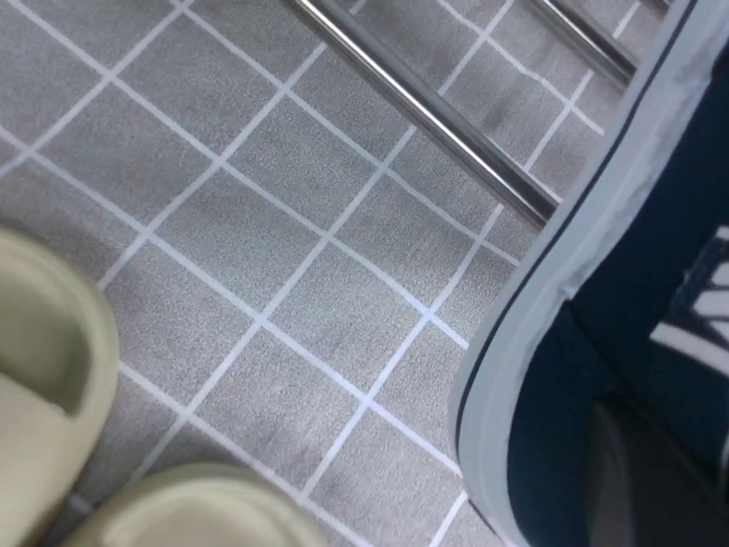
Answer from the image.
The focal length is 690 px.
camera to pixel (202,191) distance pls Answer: Pixel (202,191) sits about 25.2 cm away.
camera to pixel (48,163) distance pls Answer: Pixel (48,163) sits about 24.1 cm away.
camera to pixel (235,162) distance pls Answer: Pixel (235,162) sits about 25.9 cm away.
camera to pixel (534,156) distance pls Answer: Pixel (534,156) sits about 29.4 cm away.
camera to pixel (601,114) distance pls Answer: Pixel (601,114) sits about 30.9 cm away.
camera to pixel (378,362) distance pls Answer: Pixel (378,362) sits about 25.2 cm away.
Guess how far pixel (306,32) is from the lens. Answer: About 28.2 cm.
